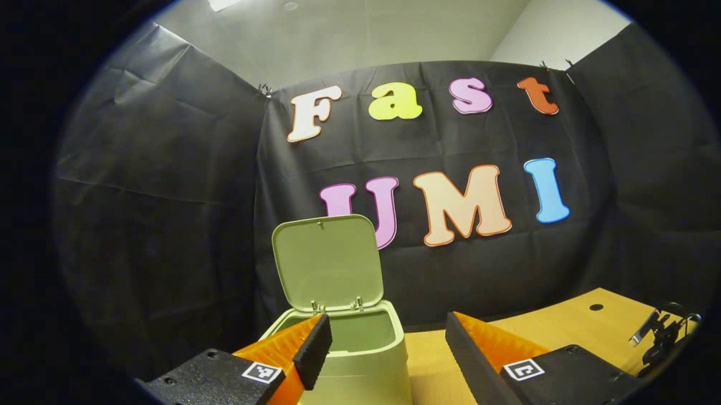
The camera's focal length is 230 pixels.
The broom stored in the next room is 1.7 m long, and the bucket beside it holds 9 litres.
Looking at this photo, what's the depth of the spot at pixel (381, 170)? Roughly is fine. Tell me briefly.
About 812 millimetres.
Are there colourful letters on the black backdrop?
Yes, there are.
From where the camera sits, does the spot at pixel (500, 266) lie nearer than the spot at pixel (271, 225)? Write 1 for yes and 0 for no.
1
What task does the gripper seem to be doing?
The open gripper seems to be approaching a small lidded bin, perhaps to close it or put something in it.
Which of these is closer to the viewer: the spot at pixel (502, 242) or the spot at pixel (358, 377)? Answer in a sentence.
The closer one is the spot at pixel (358, 377).
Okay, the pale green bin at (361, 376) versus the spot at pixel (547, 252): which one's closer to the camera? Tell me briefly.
The pale green bin at (361, 376), I think.
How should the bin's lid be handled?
Swing it gently on its hinges.
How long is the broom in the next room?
The broom is 1.7 m long.
